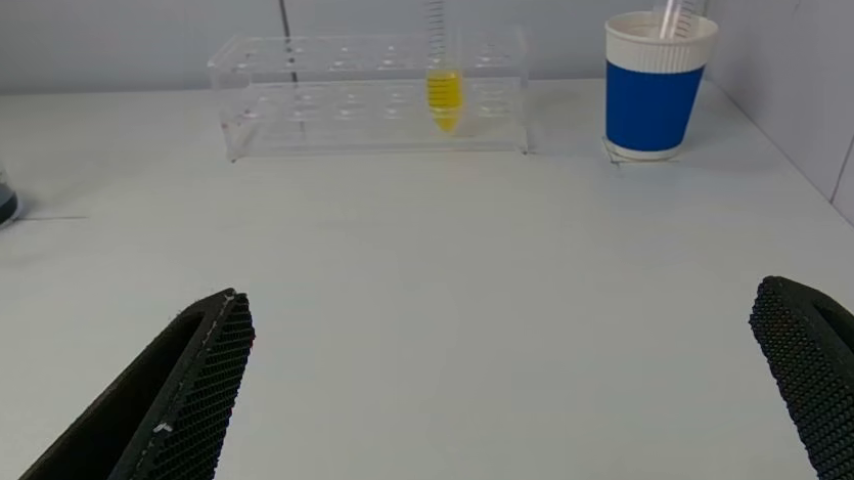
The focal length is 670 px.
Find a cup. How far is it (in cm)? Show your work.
Pixel: (653, 63)
Opposite edges: (661, 37), (661, 159)
Span in pixels = 159 - 37 = 122 px
Actual span ≈ 8.8 cm
Depth = focal length × actual span / span in pixels = 670 × 8.8 / 122 = 48.3 cm
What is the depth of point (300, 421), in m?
0.29
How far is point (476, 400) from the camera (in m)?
0.30
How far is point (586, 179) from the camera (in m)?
0.48
